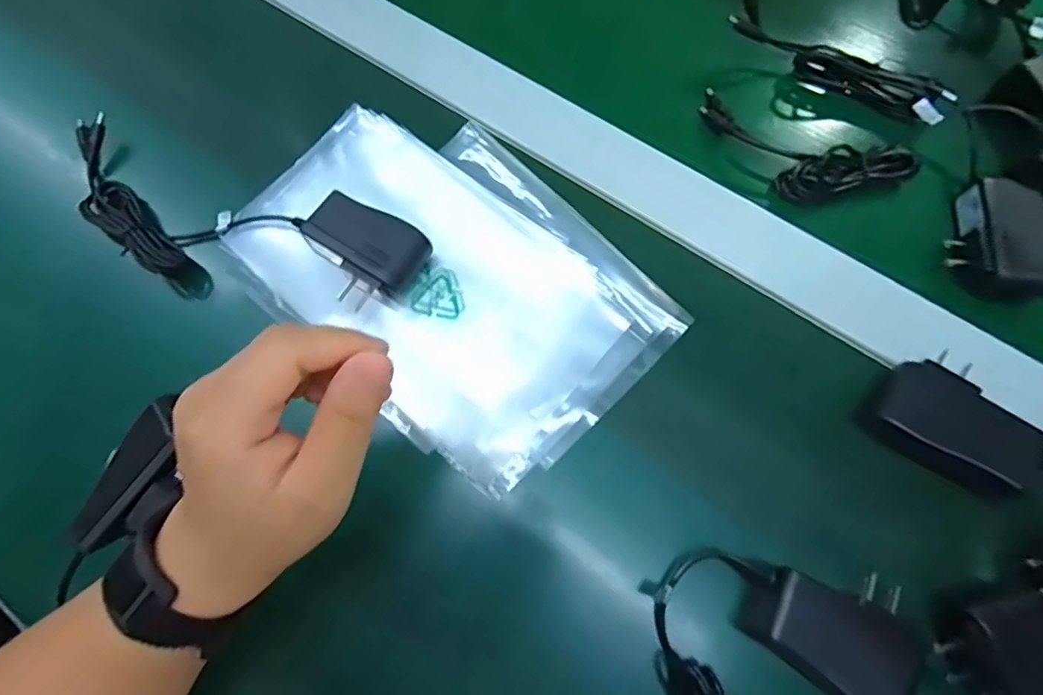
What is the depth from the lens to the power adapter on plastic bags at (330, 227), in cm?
37.7
